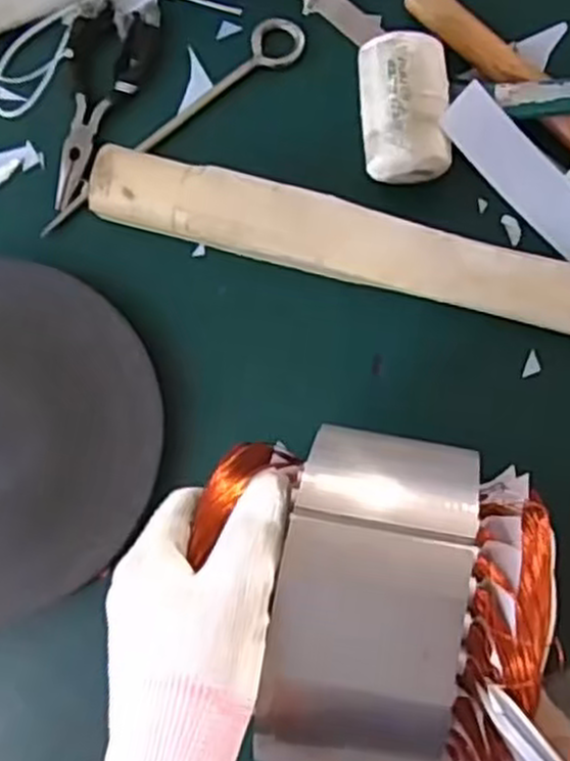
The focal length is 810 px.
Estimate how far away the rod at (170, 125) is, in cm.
47.2
